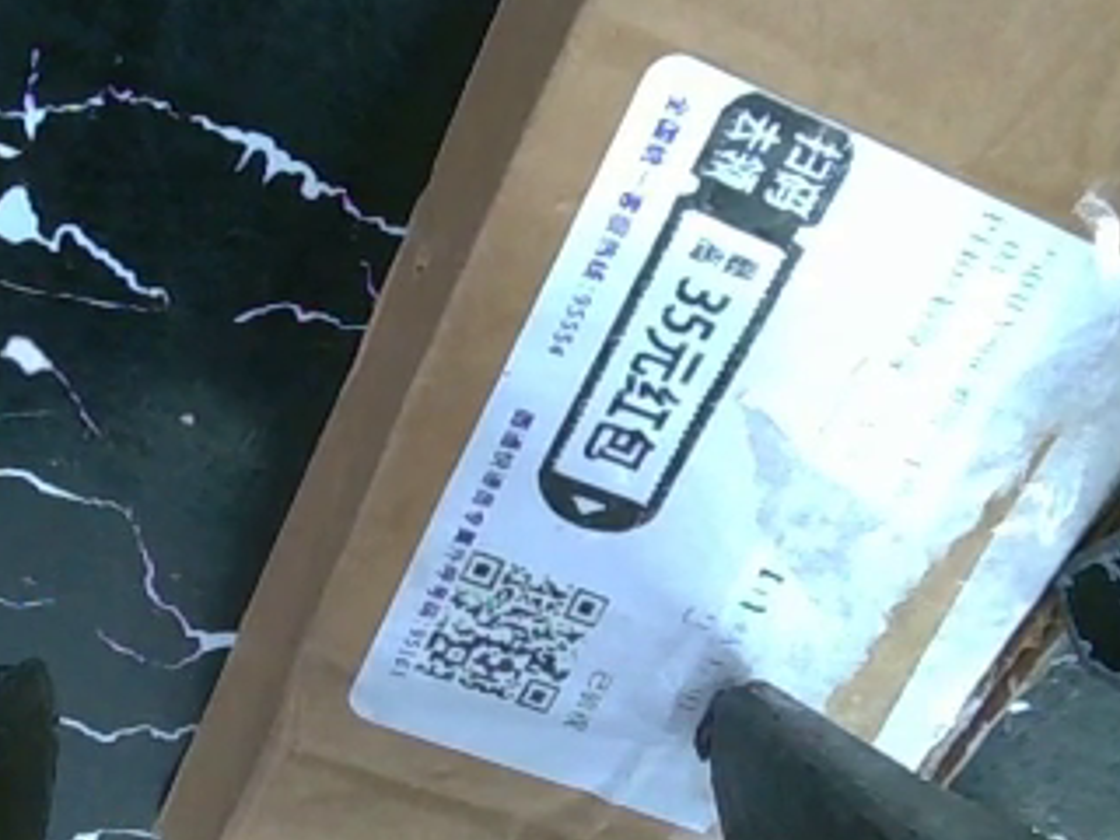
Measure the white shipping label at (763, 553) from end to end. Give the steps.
True size ≈ 7.5 cm
Edges: (640, 810), (944, 176)
Size in the image = √((944 - 640)² + (810 - 176)²) = 703 px
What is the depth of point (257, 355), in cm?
20.8
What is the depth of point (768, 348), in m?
0.13
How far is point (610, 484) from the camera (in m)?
0.14
